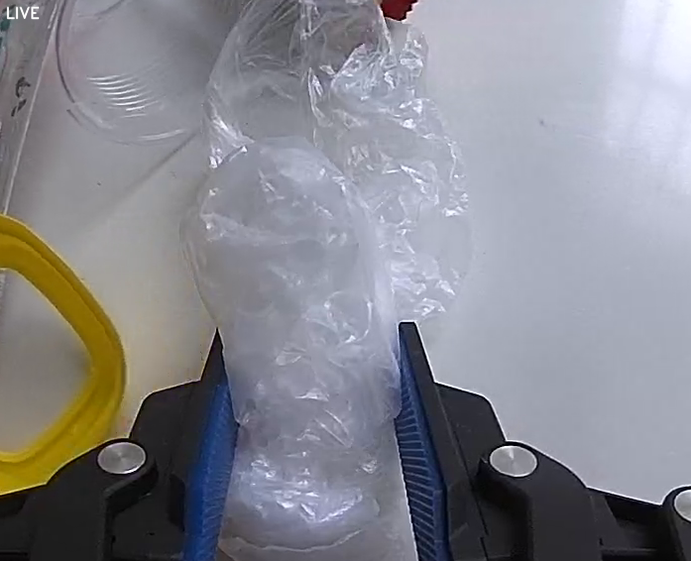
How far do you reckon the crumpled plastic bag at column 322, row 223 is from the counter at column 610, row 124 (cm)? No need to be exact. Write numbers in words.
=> ten centimetres
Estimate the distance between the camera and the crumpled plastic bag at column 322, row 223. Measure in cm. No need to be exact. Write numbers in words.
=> ten centimetres
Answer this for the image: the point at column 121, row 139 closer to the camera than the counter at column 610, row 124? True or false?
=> false
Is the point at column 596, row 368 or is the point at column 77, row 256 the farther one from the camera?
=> the point at column 77, row 256
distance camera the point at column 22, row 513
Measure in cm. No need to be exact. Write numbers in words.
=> seven centimetres
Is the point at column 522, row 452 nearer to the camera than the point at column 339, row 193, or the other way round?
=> the point at column 522, row 452
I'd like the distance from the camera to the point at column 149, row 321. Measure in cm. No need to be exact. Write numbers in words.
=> seventeen centimetres
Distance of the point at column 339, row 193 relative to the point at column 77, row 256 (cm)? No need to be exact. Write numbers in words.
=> eleven centimetres
